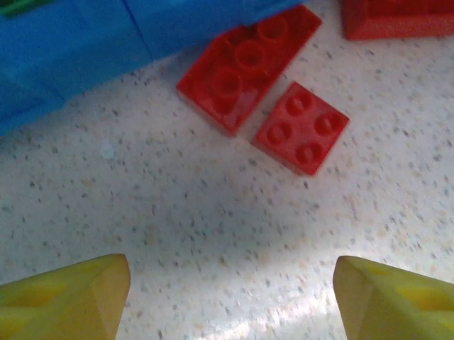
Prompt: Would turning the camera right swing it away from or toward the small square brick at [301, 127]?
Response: Toward.

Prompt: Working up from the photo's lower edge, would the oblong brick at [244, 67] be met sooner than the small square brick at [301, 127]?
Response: No.

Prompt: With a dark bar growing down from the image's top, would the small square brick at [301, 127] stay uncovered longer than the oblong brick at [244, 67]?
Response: Yes.

